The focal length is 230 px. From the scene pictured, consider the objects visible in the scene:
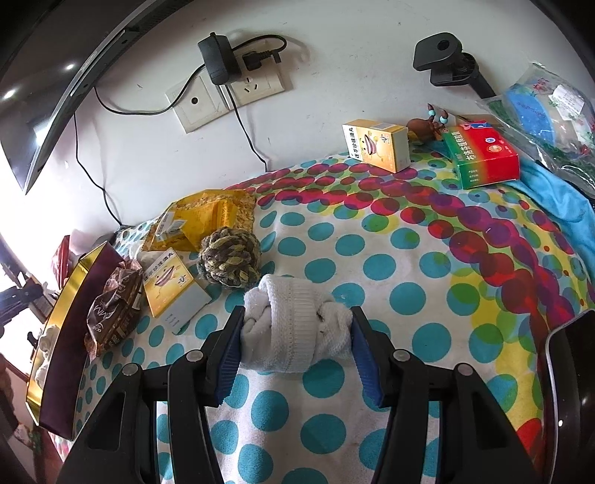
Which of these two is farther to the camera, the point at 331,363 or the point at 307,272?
the point at 307,272

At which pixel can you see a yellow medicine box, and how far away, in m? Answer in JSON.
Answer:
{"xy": [173, 289], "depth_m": 0.176}

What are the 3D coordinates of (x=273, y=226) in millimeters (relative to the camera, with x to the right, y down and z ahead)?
(-24, -28, 236)

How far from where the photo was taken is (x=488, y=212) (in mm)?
149

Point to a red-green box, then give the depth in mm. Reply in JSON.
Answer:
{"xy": [482, 156], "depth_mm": 153}

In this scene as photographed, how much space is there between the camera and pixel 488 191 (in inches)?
6.48

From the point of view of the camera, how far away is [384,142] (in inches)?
8.64

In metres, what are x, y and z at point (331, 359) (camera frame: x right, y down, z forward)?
(0.021, 0.063, 0.125)

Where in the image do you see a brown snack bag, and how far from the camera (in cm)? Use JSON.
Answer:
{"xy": [113, 313], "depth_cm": 18.1}

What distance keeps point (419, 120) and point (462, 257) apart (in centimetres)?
22.2

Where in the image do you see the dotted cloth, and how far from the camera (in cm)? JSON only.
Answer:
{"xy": [391, 261], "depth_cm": 16.0}

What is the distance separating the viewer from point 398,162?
0.227 m

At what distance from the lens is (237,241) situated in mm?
171

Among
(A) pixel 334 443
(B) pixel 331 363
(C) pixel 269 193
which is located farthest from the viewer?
(C) pixel 269 193

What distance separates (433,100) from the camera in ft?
0.788

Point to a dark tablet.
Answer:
(573, 376)

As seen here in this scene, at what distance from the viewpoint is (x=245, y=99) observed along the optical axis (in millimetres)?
264

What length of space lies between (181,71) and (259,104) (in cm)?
13.8

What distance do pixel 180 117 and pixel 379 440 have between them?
425 mm

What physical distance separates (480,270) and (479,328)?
0.044 m

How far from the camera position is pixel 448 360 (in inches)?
3.82

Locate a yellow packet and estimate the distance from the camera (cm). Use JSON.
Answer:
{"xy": [201, 220], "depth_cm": 24.1}

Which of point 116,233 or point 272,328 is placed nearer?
point 272,328
